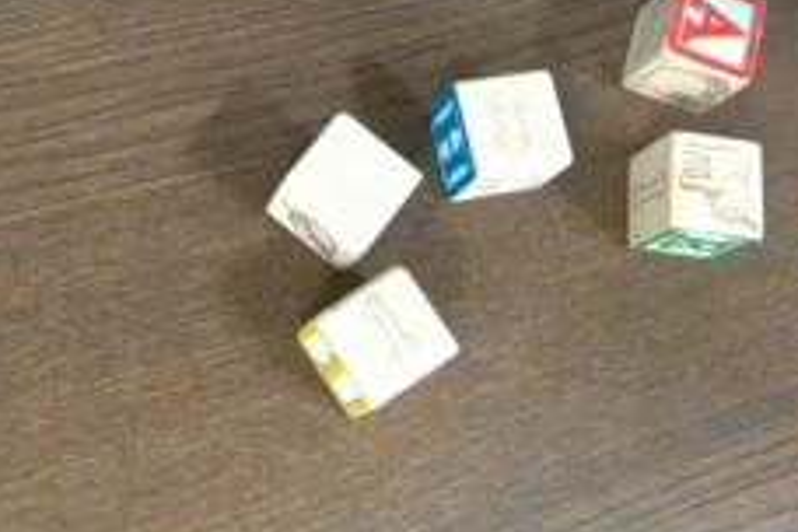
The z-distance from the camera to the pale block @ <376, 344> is 31 centimetres.
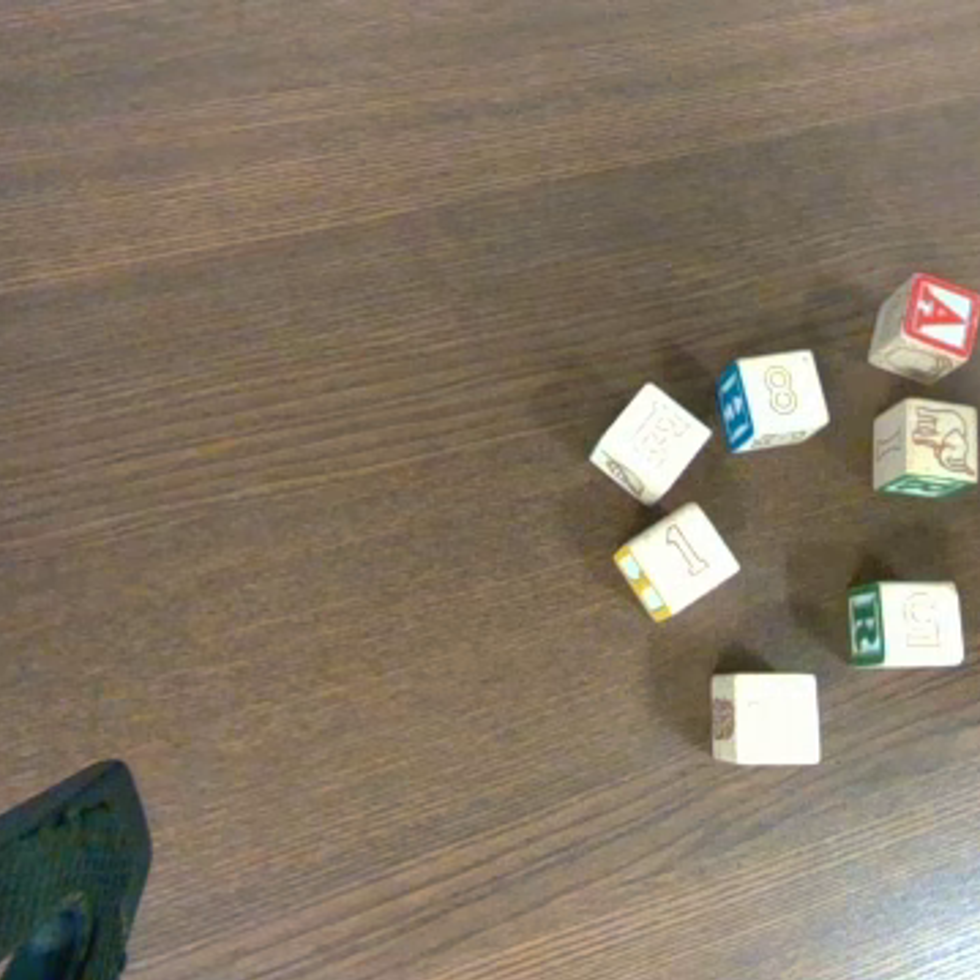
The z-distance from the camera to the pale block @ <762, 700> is 31 centimetres.
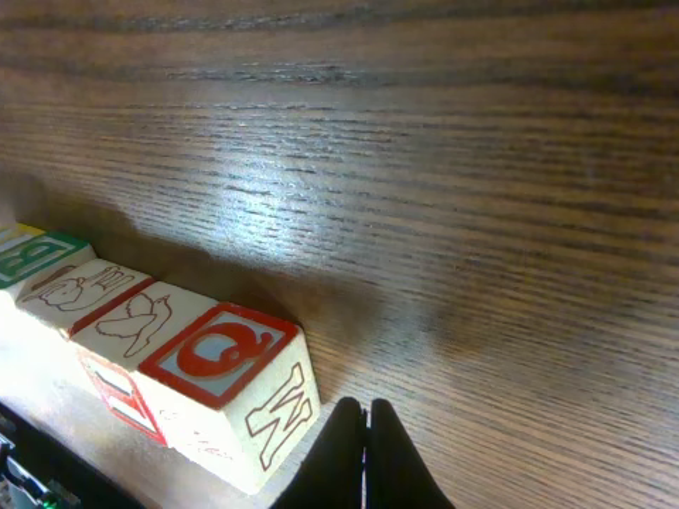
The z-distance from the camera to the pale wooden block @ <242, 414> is 10 centimetres.
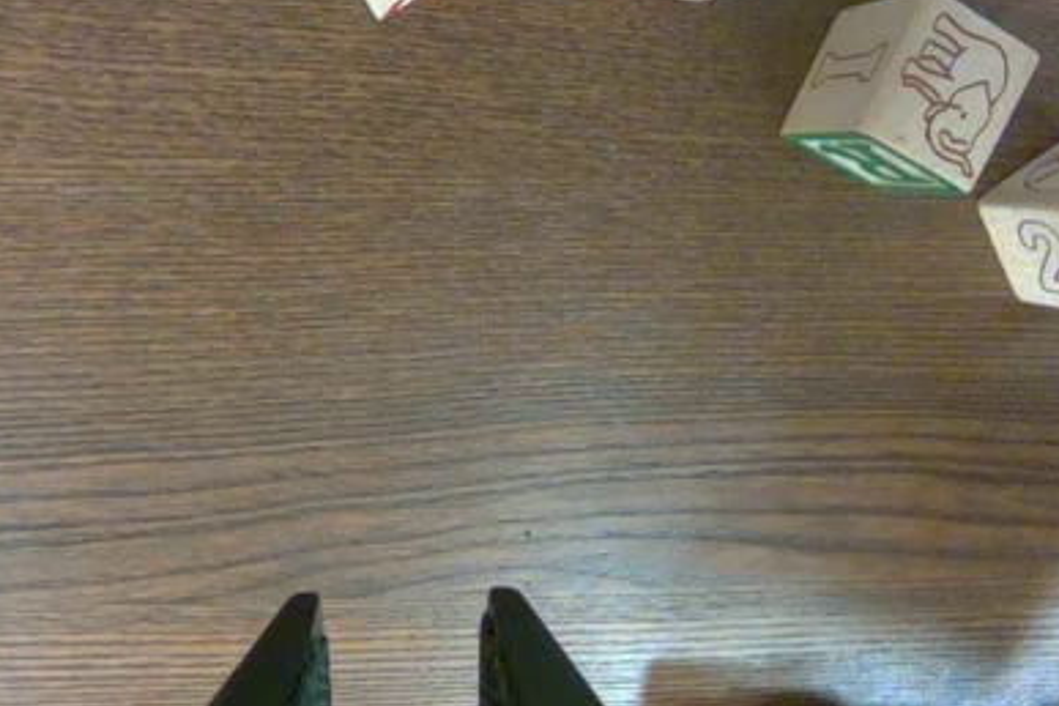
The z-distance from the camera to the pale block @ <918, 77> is 17 centimetres.
